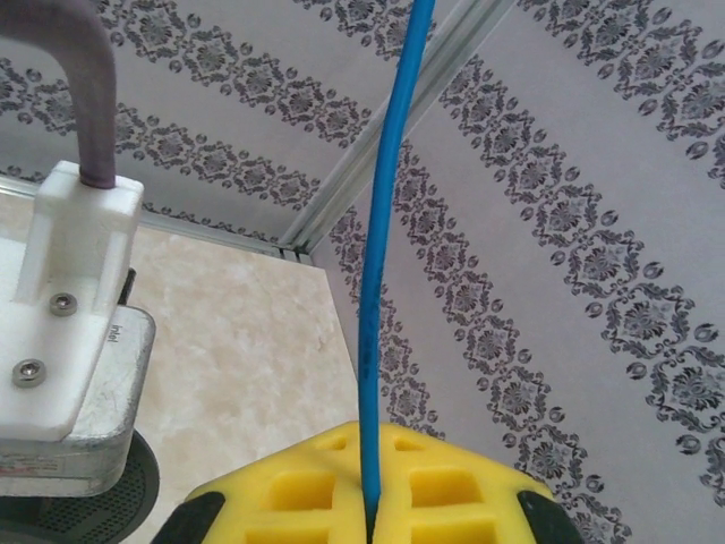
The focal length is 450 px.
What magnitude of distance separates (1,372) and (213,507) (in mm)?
59

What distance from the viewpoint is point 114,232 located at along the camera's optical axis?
0.352 feet

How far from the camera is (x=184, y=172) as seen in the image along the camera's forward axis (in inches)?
23.96

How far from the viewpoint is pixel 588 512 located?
0.360 metres

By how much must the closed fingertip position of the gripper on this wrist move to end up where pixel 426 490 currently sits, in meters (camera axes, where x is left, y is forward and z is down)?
(-0.010, -0.021, -0.001)

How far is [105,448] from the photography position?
9.9cm

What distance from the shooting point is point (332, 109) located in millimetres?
594

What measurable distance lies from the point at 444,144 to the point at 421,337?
242 mm

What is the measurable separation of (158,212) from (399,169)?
1.161 feet

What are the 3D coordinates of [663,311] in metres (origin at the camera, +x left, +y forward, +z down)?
(-0.236, 0.346, 0.027)

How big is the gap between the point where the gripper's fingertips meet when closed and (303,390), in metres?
0.467

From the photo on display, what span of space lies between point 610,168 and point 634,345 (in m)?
0.158

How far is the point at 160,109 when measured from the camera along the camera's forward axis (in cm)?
53.1

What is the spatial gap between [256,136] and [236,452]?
395 millimetres

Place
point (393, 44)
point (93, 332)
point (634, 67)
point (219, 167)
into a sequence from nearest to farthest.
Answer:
1. point (93, 332)
2. point (634, 67)
3. point (393, 44)
4. point (219, 167)

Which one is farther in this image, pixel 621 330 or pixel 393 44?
pixel 393 44

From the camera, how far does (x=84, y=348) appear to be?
9.7 centimetres

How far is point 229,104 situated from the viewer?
0.550 m

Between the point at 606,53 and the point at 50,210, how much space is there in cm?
47.9

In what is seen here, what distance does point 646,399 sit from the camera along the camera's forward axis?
34.4 centimetres

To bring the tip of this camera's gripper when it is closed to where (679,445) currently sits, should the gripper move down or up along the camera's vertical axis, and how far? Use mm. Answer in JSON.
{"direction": "down", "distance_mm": 88}

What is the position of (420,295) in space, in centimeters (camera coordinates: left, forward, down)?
(-7.1, 54.8, 2.3)

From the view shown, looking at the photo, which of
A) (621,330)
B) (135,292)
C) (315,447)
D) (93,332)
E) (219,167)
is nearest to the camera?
(315,447)

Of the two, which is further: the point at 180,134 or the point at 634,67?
the point at 180,134

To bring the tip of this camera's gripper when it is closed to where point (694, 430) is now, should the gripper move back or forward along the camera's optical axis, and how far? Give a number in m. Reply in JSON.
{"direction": "forward", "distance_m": 0.224}

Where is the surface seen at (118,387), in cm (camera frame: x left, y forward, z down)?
(5.4, 9.8, 2.4)

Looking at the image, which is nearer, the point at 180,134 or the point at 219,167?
the point at 180,134
